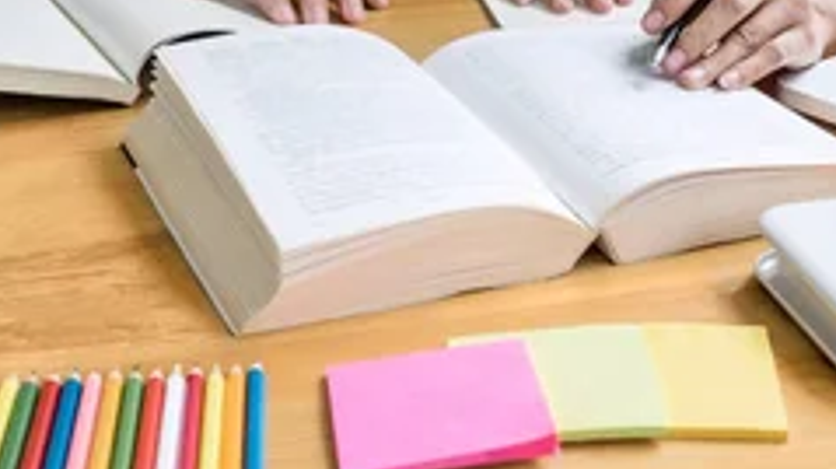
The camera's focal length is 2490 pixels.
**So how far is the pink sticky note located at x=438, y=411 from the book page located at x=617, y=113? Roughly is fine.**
around 0.3 m

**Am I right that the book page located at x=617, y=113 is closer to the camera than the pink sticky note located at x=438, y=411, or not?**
no

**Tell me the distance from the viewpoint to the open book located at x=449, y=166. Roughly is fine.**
around 1.3 m

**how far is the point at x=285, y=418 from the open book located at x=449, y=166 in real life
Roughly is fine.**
around 0.2 m

